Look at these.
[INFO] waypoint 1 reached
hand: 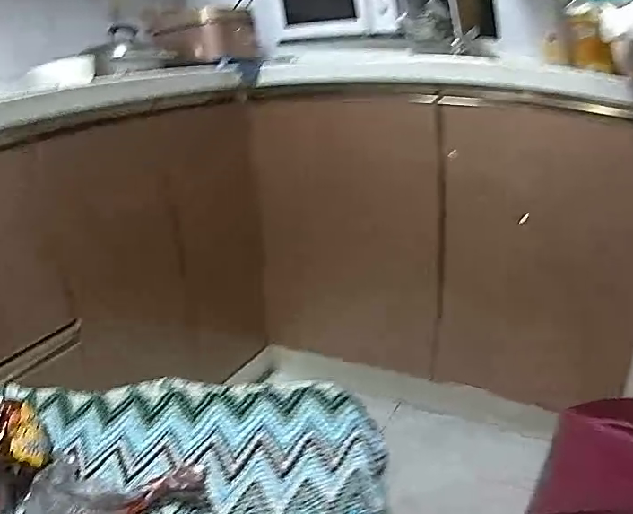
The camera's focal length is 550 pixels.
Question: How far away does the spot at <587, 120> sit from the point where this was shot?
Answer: about 37.8 inches

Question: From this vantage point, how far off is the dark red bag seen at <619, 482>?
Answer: about 24.8 inches

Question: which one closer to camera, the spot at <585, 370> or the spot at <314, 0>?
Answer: the spot at <585, 370>

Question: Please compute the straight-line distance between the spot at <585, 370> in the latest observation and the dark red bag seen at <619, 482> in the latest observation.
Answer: about 20.0 inches

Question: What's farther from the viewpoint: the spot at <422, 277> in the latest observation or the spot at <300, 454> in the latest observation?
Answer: the spot at <422, 277> in the latest observation

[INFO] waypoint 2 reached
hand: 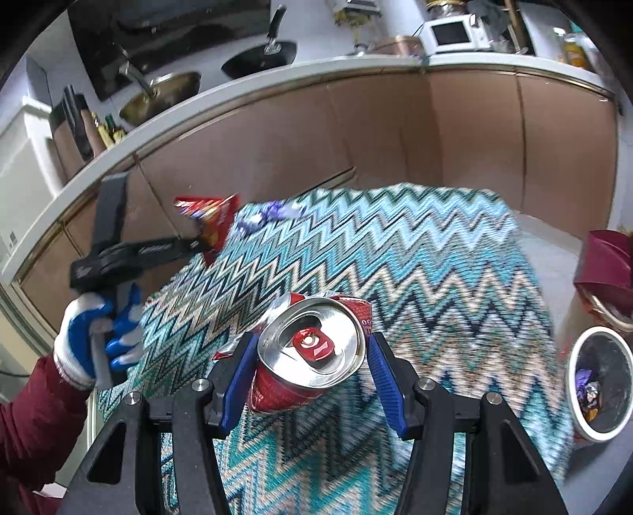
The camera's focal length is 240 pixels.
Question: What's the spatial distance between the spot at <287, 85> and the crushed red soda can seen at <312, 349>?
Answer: about 27.6 inches

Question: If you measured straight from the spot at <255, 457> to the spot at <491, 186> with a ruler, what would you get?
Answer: about 49.6 inches

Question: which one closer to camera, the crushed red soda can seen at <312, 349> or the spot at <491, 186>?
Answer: the crushed red soda can seen at <312, 349>

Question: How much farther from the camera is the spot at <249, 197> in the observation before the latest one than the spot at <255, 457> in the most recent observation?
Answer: 45.3 inches

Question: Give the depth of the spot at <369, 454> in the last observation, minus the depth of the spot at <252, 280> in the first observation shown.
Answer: -47.7 inches

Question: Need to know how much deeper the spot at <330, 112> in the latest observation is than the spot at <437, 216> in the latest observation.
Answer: about 11.8 inches

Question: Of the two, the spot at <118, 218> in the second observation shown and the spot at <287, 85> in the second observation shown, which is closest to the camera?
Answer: the spot at <118, 218> in the second observation shown

